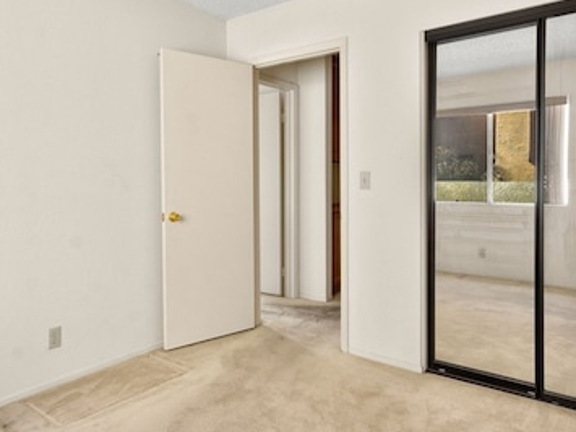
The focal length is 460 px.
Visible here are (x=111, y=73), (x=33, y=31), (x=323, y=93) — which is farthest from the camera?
(x=323, y=93)

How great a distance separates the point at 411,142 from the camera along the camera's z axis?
292 centimetres

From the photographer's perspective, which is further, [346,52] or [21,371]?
[346,52]

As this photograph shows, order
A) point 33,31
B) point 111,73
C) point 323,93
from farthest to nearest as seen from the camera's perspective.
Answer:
point 323,93 > point 111,73 > point 33,31

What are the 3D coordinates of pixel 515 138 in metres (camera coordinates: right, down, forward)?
(1.29, -0.45, 2.77)

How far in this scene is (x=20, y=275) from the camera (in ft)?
8.00

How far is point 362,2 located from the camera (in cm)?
305

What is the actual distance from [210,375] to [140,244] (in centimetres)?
98

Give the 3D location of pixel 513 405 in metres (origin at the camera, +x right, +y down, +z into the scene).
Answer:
(1.18, 0.99, 2.62)

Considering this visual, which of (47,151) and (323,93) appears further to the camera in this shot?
(323,93)

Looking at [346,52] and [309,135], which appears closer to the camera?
[346,52]

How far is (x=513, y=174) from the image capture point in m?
2.81

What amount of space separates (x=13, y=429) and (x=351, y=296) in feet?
6.89

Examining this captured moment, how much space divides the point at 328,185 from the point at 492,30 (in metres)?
2.07

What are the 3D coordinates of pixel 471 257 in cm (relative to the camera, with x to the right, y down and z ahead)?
(112, 25, 301)

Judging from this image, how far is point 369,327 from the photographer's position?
3186 mm

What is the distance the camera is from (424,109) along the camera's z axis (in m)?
2.89

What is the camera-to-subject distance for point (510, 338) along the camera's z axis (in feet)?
9.91

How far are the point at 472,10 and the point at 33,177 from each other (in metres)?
2.66

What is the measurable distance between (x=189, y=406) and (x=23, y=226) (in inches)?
52.2

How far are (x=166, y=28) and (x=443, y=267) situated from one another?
2.50 metres

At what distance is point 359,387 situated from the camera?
2.77m

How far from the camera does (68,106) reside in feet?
8.59
